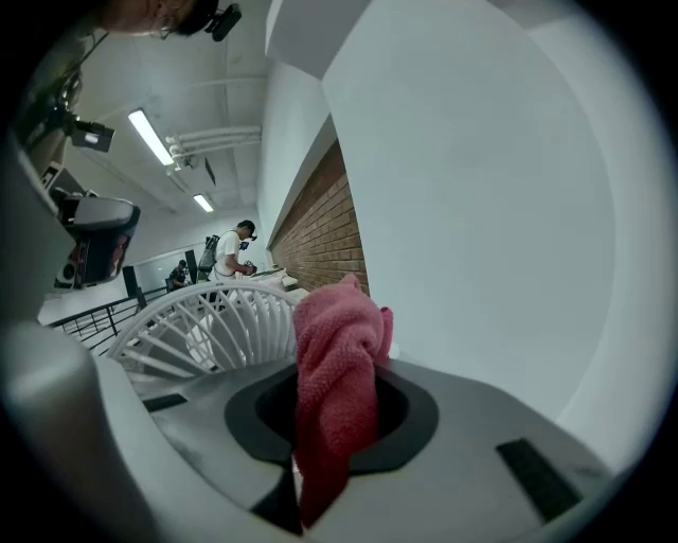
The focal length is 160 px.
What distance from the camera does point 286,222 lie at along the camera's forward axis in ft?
6.080

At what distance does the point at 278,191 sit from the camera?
1.326 m

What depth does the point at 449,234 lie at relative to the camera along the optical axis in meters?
0.185

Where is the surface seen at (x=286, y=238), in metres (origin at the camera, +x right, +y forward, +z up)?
(-0.682, 2.065, 0.447)

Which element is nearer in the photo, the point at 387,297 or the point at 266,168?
the point at 387,297

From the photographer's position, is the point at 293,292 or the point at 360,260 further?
the point at 293,292

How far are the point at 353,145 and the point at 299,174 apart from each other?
2.081ft

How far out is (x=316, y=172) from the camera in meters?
0.875

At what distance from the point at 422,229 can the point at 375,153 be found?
0.560 feet

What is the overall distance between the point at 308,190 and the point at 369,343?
1160 mm

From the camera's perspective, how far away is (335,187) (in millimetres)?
753

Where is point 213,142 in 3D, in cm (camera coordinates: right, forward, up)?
(-163.7, 143.9, 170.2)

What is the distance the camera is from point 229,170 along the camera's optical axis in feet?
8.267

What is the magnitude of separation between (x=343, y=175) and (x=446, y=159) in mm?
598

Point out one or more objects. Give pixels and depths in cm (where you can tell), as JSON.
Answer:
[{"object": "white fan grille", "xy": [201, 325]}, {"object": "white wall", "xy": [478, 211], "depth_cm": 14.4}, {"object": "person", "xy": [233, 255]}, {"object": "bunched pink cloth", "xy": [340, 356], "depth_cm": 7.0}, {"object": "brick wall", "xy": [331, 239], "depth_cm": 93.6}]

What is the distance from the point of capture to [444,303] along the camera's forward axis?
0.696ft

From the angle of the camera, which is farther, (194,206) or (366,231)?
(194,206)

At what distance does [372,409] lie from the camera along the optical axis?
0.208 ft
